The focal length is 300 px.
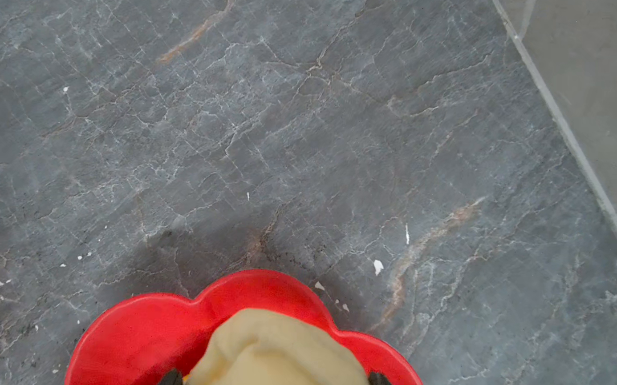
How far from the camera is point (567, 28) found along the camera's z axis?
31.1 centimetres

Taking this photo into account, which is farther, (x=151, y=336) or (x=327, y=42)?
(x=327, y=42)

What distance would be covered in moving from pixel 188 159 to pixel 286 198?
0.09 meters

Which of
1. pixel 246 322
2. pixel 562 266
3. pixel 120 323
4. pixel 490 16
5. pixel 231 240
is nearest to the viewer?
pixel 246 322

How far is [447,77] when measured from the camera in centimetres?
27.7

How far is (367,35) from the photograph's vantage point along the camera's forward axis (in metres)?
0.28

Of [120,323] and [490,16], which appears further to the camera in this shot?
[490,16]

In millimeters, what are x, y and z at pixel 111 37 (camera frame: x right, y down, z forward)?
(-172, -126, 253)

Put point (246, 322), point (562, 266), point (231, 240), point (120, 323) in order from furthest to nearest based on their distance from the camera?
1. point (562, 266)
2. point (231, 240)
3. point (120, 323)
4. point (246, 322)

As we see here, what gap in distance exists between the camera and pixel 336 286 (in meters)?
0.23

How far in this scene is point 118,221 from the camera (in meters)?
0.22

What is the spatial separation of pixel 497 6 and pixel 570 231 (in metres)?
0.20

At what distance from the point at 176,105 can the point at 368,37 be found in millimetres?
175

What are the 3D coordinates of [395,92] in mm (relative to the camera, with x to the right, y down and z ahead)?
(71, -79, 269)

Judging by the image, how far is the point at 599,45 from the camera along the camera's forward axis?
0.29 meters

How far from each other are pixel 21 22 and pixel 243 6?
7.63 inches

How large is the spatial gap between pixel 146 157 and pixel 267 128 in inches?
3.98

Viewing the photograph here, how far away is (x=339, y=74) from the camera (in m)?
0.27

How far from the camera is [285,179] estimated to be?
0.24m

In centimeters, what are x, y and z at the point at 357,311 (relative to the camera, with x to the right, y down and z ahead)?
(3.6, 8.6, 22.7)

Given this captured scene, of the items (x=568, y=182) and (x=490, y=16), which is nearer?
(x=568, y=182)

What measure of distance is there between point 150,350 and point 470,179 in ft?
0.88

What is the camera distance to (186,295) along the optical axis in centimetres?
21.5
